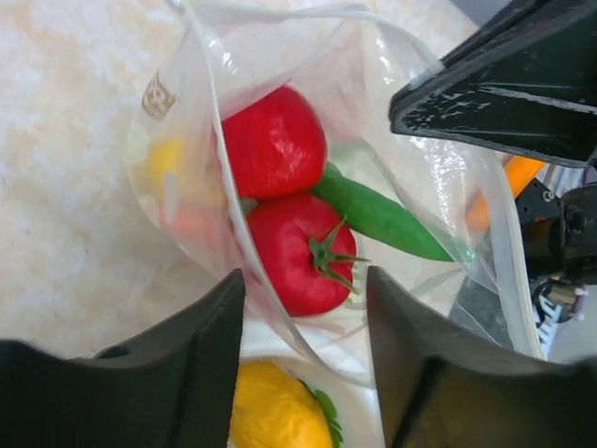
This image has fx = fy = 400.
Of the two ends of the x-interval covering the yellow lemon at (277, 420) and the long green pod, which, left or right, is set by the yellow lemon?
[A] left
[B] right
[A] left
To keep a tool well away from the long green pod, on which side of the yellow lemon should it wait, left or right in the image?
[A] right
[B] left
[B] left
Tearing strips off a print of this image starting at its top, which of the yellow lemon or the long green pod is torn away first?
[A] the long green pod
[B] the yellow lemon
[A] the long green pod
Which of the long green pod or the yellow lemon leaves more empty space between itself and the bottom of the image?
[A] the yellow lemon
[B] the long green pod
[B] the long green pod
